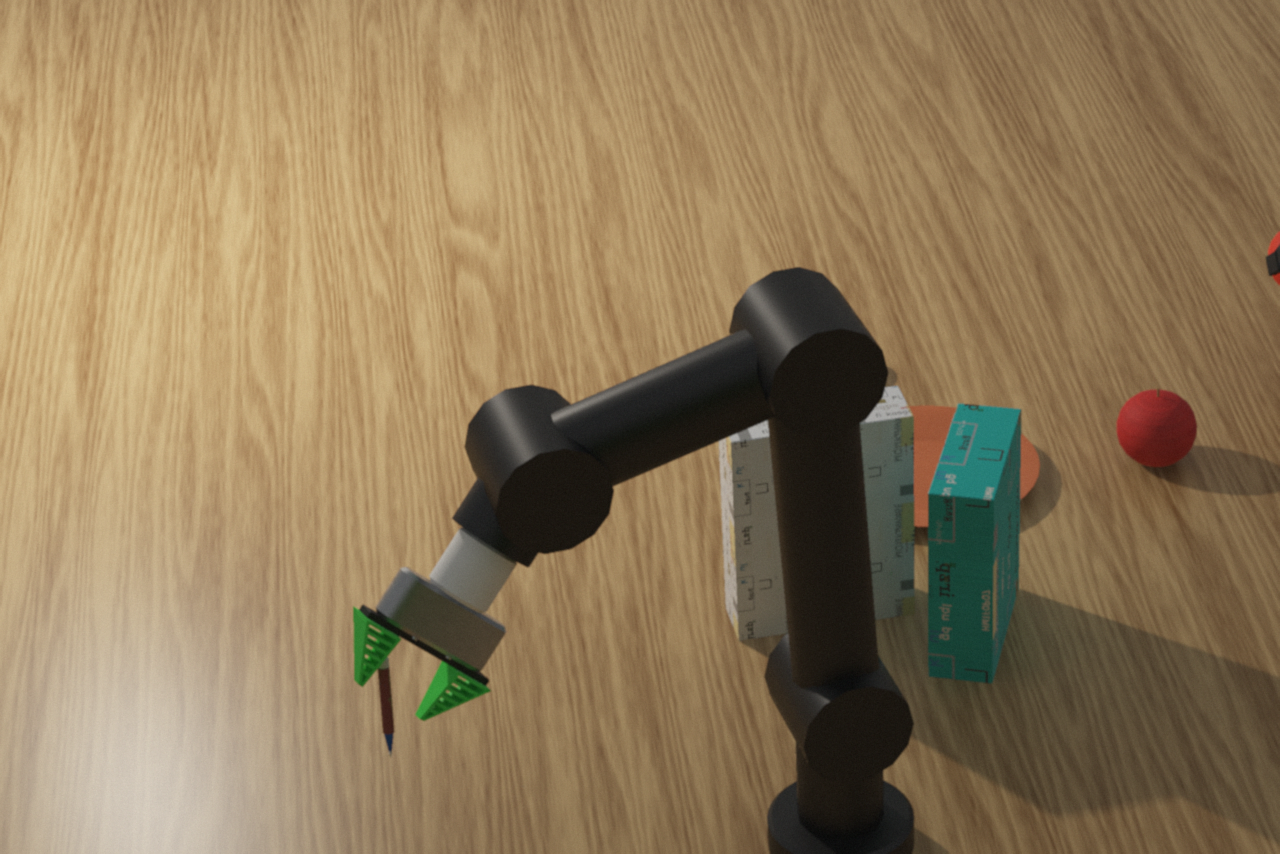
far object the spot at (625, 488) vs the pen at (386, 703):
spot at (625, 488)
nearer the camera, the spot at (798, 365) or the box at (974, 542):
spot at (798, 365)
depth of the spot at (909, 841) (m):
2.8
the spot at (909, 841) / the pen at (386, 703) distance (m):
0.5
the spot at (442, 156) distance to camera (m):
3.9
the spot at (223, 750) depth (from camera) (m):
3.0
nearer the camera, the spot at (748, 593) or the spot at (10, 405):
spot at (748, 593)
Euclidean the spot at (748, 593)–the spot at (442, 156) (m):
1.1
